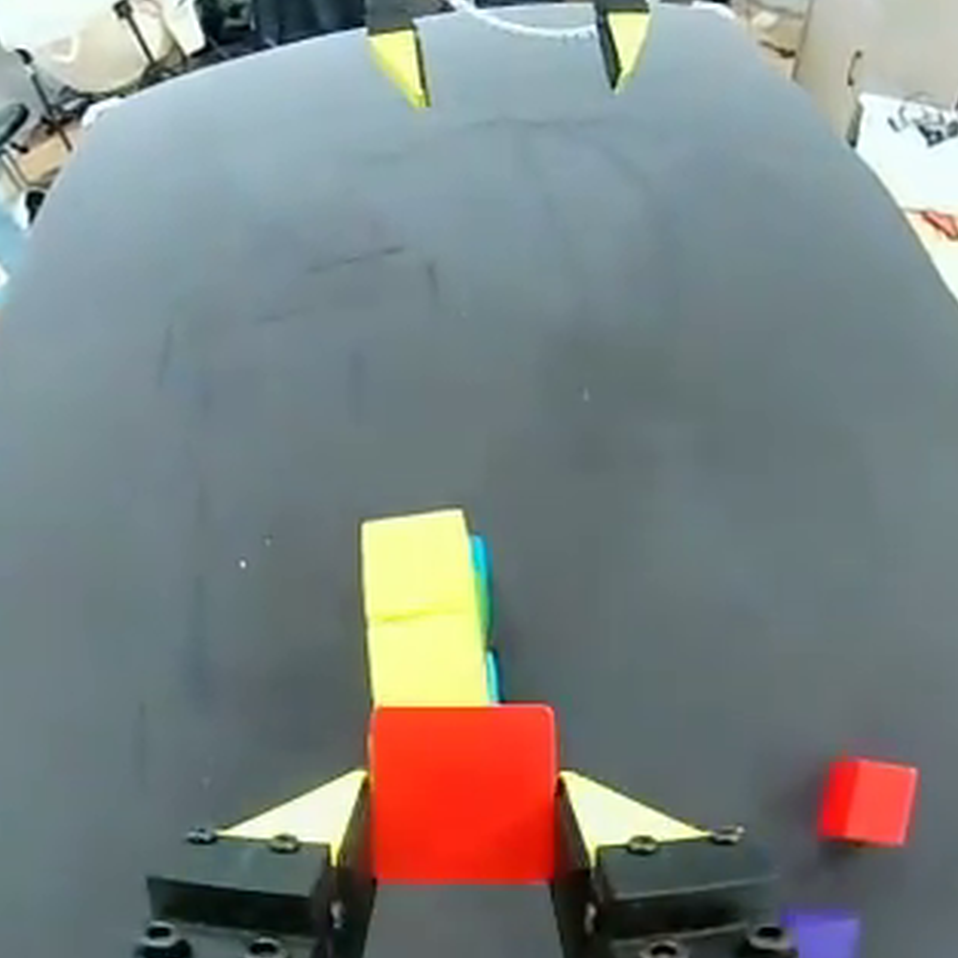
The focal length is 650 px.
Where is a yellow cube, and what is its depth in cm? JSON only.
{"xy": [426, 662], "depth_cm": 17.4}
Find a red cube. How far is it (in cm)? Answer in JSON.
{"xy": [870, 797], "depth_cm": 19.6}
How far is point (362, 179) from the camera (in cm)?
38.5
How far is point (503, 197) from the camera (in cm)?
36.3
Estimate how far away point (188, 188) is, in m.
0.409
